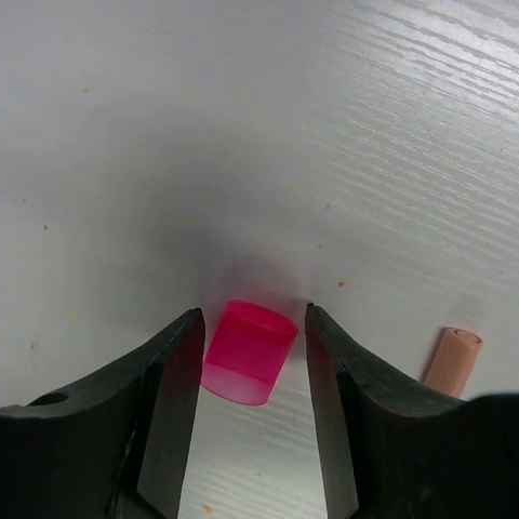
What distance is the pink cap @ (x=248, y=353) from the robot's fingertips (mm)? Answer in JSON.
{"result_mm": 12}
